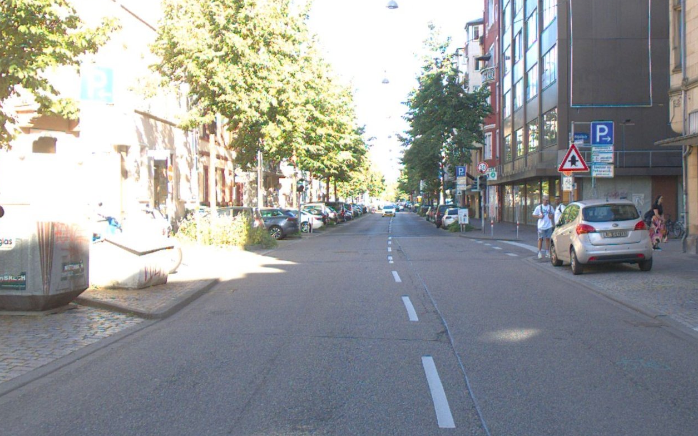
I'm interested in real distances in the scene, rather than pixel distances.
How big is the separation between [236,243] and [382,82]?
56.1 feet

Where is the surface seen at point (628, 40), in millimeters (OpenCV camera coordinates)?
(14131, -8563, 44746)

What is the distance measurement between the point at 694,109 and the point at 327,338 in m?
17.7

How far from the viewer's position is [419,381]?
782 centimetres

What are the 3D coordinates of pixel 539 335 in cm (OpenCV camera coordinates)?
(229, 135, 1072)

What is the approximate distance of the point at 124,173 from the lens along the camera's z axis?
39.2 meters

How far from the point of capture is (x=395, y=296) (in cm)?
1499

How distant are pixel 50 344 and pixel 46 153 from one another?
24451 millimetres

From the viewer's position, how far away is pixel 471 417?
6.59 m

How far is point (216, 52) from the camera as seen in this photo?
3482 cm

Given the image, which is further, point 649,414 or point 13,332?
point 13,332

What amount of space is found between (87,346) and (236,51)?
24.0 m

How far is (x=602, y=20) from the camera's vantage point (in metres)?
44.8

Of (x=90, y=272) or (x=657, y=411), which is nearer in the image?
(x=657, y=411)

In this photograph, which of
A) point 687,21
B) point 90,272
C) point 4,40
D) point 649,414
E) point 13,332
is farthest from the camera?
point 687,21

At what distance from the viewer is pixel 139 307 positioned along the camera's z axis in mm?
12990

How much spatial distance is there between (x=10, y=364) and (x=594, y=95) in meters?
40.1

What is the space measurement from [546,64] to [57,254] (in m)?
40.7

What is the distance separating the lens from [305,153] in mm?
61566

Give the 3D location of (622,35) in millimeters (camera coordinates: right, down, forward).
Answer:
(13864, -8836, 44777)

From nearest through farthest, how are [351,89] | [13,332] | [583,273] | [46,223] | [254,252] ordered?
1. [13,332]
2. [46,223]
3. [583,273]
4. [254,252]
5. [351,89]

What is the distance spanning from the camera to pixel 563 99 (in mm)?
44974

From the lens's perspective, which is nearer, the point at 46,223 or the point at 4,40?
the point at 46,223
